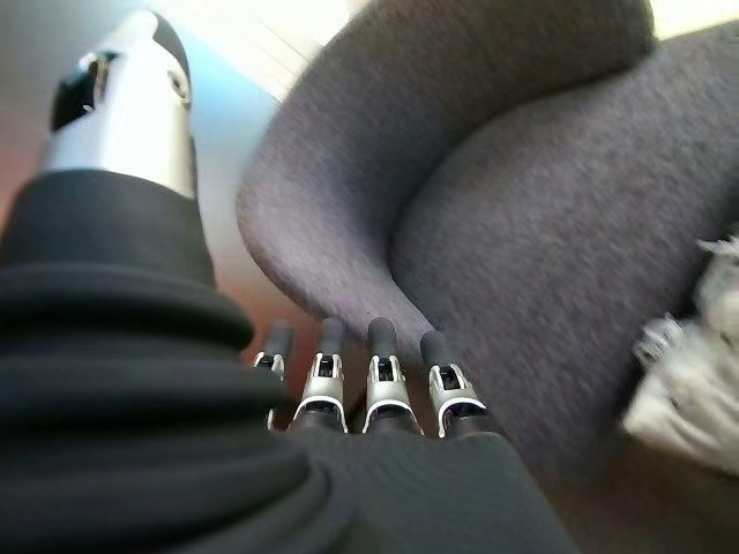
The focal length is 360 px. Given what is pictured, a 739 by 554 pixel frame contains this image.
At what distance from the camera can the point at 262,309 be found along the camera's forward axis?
1.01 metres

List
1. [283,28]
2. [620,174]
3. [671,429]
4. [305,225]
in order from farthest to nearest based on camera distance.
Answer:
1. [283,28]
2. [305,225]
3. [620,174]
4. [671,429]

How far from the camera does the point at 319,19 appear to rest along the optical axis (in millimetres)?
1650

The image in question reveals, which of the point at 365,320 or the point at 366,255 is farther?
the point at 366,255

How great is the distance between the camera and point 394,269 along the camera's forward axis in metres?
0.76

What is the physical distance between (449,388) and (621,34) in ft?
2.15

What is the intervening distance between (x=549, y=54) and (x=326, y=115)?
451 mm

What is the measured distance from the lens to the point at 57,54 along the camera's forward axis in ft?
2.60

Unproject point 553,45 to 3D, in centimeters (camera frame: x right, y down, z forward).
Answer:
(33.8, -33.7, 59.1)

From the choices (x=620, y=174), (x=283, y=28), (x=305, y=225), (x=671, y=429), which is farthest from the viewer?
(x=283, y=28)

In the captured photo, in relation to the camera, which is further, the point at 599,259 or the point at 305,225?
the point at 305,225

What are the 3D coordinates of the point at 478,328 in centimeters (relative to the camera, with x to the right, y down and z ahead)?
(18.6, 10.3, 49.7)

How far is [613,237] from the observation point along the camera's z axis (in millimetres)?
412

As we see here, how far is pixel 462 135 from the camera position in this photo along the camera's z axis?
0.84 m

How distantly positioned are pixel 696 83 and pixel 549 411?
1.400 feet

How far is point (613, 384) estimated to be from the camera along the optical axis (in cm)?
37.8

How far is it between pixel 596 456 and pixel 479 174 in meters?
0.47

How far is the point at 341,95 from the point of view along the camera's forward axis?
83.6cm

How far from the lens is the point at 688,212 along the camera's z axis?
1.231 ft

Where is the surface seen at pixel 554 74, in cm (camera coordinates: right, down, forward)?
(36.1, -30.8, 62.6)

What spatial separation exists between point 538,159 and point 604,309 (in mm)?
281

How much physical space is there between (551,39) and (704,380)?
1.734ft
